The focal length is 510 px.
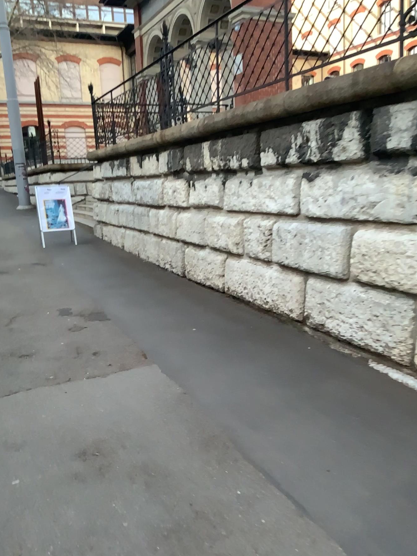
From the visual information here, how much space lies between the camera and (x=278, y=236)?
4.60 m

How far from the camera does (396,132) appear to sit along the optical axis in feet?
10.8

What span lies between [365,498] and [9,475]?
5.48 feet

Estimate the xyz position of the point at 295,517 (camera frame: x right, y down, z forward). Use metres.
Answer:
(0.36, 1.00, 2.10)

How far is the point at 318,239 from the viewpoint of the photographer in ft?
13.4

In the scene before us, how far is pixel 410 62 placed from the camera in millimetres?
2991

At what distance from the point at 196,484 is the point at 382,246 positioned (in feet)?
6.65

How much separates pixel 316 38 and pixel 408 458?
3.21 meters

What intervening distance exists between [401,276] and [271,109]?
80.1 inches

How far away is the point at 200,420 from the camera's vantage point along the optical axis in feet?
9.61

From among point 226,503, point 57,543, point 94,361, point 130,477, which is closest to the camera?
point 57,543

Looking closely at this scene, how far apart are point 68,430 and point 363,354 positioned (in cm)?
213

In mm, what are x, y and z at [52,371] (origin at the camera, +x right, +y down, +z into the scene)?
(-1151, 686, 3737)

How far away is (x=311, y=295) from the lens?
421 cm

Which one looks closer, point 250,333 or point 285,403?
point 285,403

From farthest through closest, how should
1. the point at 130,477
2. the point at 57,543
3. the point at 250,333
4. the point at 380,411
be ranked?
the point at 250,333, the point at 380,411, the point at 130,477, the point at 57,543

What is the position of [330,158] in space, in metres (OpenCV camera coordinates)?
(0.95, -0.93, 3.94)

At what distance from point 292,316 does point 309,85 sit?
1.92 m

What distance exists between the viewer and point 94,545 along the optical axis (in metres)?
1.99

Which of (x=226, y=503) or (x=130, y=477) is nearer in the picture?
(x=226, y=503)

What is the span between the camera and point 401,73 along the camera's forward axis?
10.1 feet

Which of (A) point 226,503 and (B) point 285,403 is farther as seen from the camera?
(B) point 285,403

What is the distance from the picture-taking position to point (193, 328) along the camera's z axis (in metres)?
4.56
